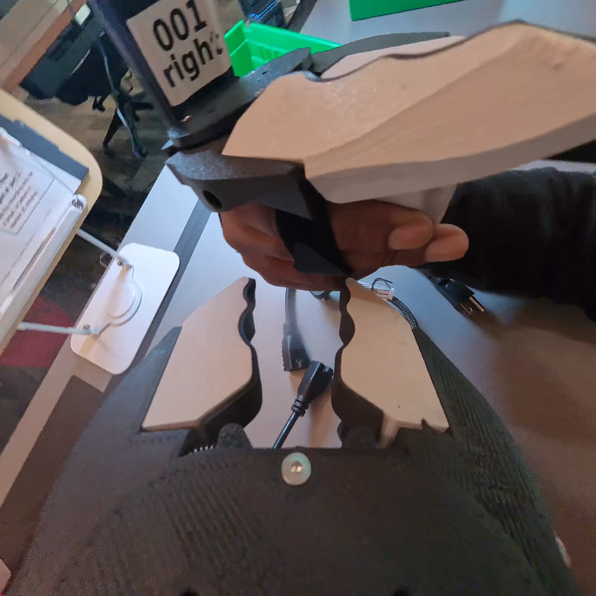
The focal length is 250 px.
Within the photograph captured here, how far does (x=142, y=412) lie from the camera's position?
6.3 centimetres

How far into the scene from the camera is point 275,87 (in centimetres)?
8.0

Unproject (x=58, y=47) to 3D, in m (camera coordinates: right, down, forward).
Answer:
(-1.096, -1.150, 1.145)

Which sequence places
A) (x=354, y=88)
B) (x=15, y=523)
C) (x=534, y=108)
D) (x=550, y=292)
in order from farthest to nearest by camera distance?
1. (x=15, y=523)
2. (x=550, y=292)
3. (x=354, y=88)
4. (x=534, y=108)

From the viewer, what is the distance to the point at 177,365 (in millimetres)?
76

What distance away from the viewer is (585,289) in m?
0.21

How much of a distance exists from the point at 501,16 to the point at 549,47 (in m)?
0.66

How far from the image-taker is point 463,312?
0.29 m

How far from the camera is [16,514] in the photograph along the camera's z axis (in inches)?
15.13

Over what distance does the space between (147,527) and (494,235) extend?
25.5 cm

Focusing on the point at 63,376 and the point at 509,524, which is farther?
the point at 63,376

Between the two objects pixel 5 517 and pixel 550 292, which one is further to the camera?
pixel 5 517

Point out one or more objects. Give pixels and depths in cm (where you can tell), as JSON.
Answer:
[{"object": "black cord connector", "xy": [291, 351]}, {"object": "smaller black plug", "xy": [315, 377], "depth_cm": 29.0}, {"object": "braided cable", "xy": [404, 311]}, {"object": "green bin", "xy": [264, 42], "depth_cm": 46.2}, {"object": "grey table", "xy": [503, 371], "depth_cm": 26.8}, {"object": "black three-prong plug", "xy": [464, 300], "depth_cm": 28.1}]

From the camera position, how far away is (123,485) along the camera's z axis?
5.0 cm

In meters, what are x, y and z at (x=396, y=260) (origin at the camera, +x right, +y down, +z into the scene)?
(0.041, -0.015, 0.103)

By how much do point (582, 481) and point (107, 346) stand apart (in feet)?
2.07

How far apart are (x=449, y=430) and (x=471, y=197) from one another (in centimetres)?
19.7

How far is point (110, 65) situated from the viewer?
1529 millimetres
